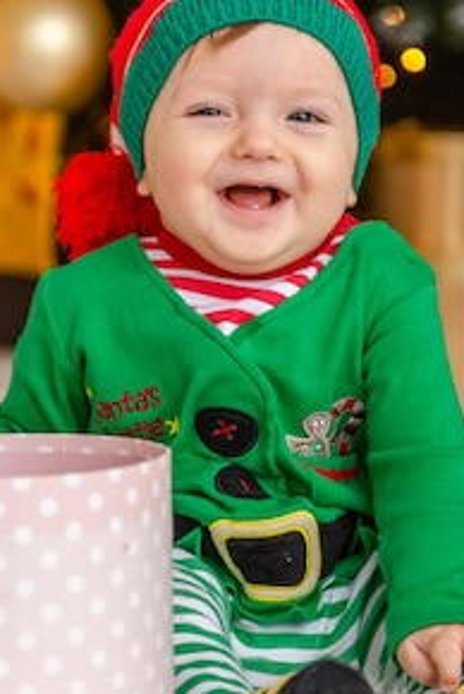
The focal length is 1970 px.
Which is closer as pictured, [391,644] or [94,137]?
[391,644]

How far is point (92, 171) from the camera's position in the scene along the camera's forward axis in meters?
1.35

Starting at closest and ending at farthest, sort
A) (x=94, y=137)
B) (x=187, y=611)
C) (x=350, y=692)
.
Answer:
(x=350, y=692) < (x=187, y=611) < (x=94, y=137)

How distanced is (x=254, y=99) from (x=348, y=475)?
0.24 m

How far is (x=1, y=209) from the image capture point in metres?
3.16

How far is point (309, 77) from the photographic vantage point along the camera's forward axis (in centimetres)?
117

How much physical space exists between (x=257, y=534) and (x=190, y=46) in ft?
0.96

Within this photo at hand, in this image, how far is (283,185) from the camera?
115 cm

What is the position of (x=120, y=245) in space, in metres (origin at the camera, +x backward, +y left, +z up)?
(-1.24, 0.07, 0.06)

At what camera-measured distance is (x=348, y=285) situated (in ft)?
3.94

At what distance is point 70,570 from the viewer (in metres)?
0.93

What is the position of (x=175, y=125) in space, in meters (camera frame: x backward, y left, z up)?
(-1.16, 0.03, 0.13)

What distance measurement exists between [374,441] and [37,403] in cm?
21

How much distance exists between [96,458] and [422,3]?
5.63ft

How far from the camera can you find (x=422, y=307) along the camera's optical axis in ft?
3.94

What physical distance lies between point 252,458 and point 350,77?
241mm

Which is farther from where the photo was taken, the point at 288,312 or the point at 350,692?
the point at 288,312

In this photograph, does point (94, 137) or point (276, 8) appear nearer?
point (276, 8)

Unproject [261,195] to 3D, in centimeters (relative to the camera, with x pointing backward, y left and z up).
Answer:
(-117, -2, 9)

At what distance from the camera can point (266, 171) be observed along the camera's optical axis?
3.76ft

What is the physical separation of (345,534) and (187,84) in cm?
29

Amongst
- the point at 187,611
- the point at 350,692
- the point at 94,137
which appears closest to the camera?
the point at 350,692

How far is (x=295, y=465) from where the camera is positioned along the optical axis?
3.86 feet
